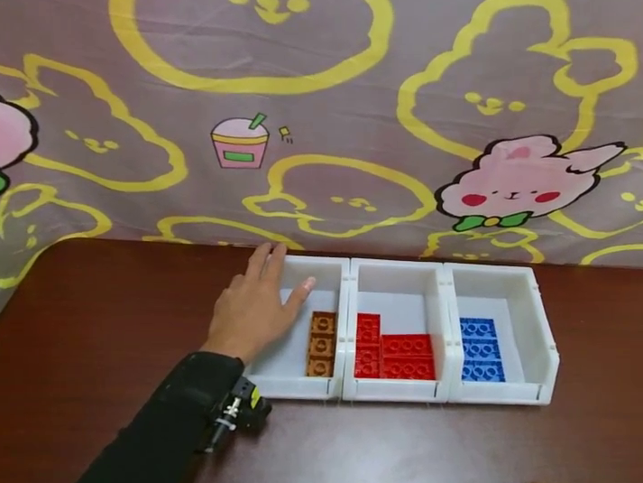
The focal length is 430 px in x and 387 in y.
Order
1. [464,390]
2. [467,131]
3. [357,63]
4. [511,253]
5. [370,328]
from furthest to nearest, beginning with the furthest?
[511,253], [370,328], [464,390], [467,131], [357,63]

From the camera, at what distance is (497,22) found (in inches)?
12.29

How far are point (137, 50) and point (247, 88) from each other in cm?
8.6

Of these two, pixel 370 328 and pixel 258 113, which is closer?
pixel 258 113

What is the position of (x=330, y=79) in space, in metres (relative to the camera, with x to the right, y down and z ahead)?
(0.009, -0.155, 0.374)

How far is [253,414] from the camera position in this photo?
43.8 cm

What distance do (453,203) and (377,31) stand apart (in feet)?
0.838

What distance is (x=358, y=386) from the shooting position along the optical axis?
476 mm

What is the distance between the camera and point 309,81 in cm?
37.7

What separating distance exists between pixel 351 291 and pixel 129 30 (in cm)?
34.9

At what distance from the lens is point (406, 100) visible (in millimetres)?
382

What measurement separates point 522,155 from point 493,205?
94 millimetres

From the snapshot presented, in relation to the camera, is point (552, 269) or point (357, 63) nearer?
point (357, 63)

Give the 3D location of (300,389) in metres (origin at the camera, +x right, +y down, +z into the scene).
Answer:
(-0.022, 0.182, 0.486)

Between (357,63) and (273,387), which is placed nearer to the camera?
(357,63)

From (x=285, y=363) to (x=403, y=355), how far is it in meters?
0.145

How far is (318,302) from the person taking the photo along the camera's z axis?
58.9 cm

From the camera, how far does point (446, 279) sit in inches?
20.83

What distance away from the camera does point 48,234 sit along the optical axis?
2.130 feet

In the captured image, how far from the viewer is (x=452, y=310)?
1.641 feet

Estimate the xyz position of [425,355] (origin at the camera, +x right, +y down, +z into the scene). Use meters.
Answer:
(0.132, 0.159, 0.532)

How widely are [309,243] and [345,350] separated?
21.6 centimetres

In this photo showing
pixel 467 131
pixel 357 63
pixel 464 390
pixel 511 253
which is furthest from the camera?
pixel 511 253
